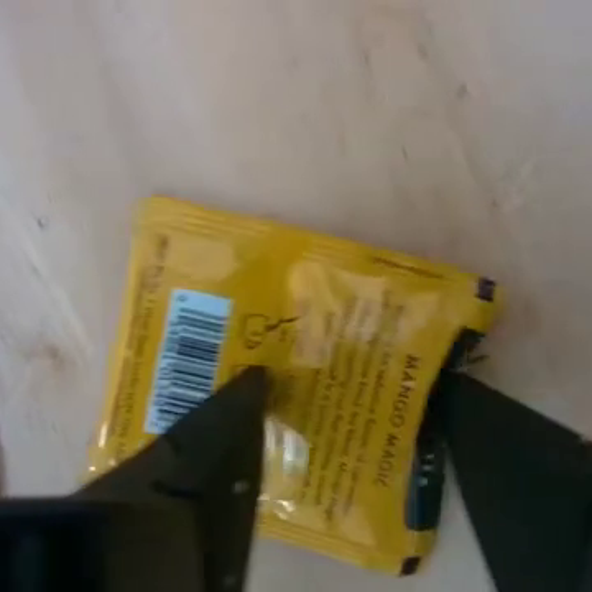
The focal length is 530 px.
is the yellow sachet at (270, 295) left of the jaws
Yes.
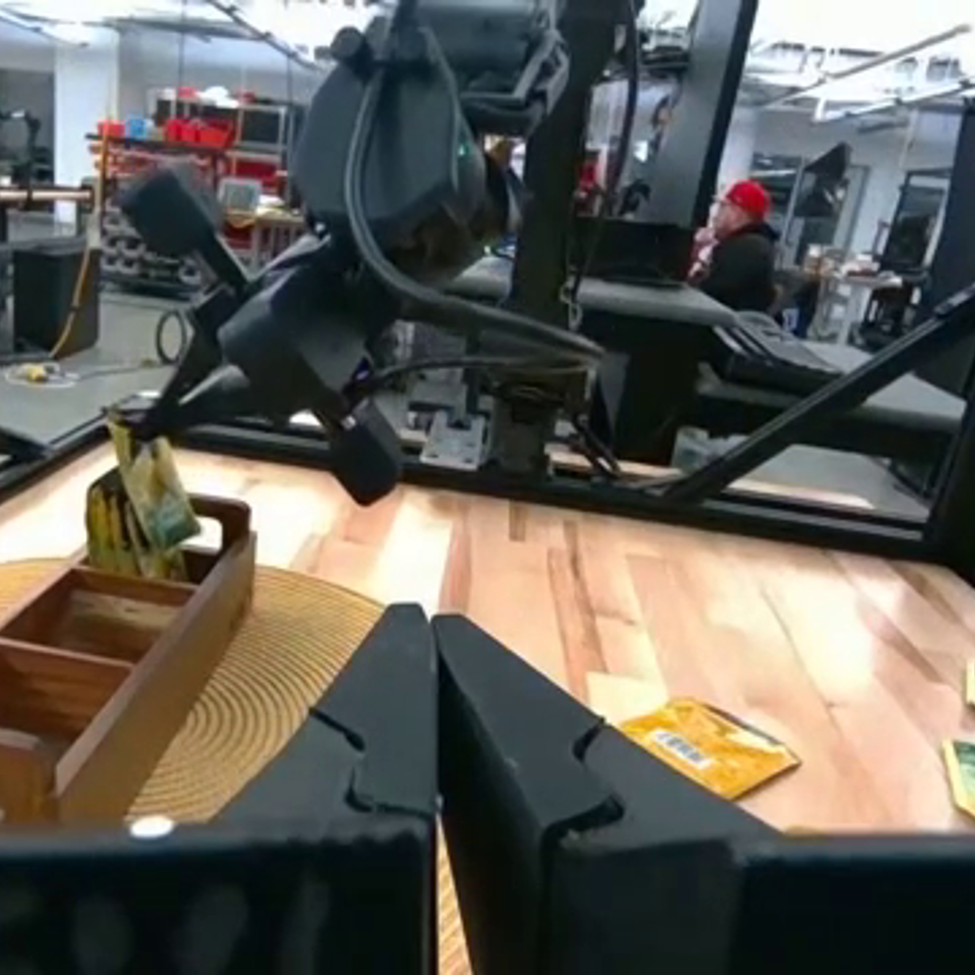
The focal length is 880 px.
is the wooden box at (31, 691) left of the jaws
Yes.
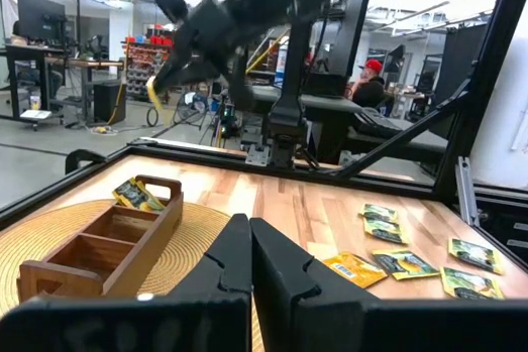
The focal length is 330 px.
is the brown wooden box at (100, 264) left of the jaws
Yes.
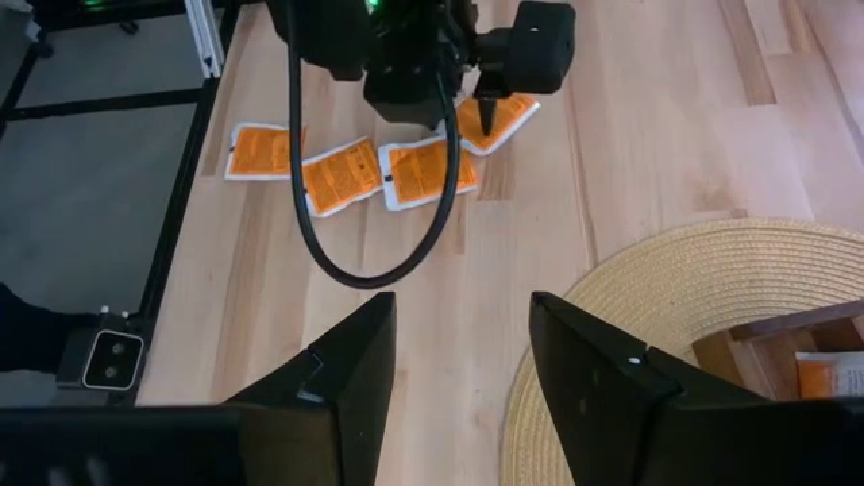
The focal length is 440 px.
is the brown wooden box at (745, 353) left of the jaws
No.
